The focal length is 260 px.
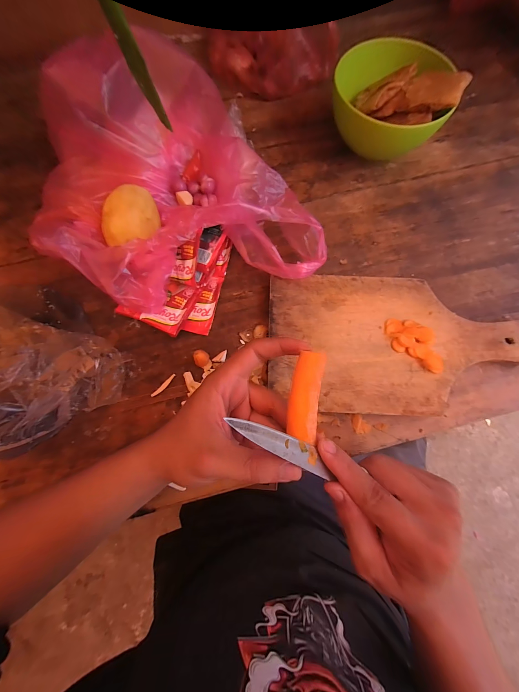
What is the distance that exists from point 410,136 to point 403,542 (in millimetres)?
417

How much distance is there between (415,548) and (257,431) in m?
0.12

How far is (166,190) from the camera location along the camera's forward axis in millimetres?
335

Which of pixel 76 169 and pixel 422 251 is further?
pixel 422 251

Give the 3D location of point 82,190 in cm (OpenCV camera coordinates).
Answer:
(-20.0, -17.6, 29.8)

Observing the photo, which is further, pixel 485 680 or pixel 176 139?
pixel 176 139

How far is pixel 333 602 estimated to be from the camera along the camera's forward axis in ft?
0.84

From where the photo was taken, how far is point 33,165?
0.39 m

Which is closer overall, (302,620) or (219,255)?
(302,620)

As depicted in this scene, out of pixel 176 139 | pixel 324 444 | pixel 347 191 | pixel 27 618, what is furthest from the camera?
pixel 27 618

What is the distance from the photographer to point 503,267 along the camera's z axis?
0.34 m

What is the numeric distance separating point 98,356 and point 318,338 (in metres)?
0.24

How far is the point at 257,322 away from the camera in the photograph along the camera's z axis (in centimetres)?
32.6

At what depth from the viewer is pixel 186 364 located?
31.2cm

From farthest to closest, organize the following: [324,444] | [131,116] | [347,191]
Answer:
[347,191]
[131,116]
[324,444]

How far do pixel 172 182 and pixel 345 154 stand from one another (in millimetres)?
250

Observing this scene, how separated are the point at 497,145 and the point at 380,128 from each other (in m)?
0.21

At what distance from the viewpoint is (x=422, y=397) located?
28.7 cm

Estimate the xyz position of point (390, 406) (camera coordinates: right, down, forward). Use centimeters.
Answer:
(14.2, 6.6, 28.5)

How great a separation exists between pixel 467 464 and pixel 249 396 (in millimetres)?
1185

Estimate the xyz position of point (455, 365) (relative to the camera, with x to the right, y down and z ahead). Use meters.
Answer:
(0.219, 0.022, 0.296)

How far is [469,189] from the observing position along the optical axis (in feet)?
1.21

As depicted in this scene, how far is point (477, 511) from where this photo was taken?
940 millimetres
